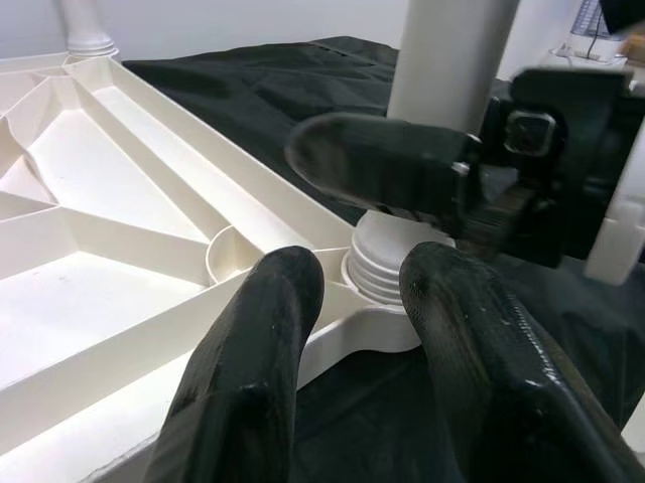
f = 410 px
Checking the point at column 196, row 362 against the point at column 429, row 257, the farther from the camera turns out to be the point at column 429, row 257.
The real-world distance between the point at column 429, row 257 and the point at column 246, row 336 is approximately 1.7 inches.
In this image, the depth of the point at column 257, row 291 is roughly 2.9 inches.
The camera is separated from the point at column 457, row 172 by 4.2 inches.
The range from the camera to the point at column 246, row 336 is 2.5 inches.
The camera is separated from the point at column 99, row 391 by 5.7 inches.
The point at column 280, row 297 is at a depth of 2.9 inches.
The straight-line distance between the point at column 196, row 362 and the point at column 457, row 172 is 3.1 inches.
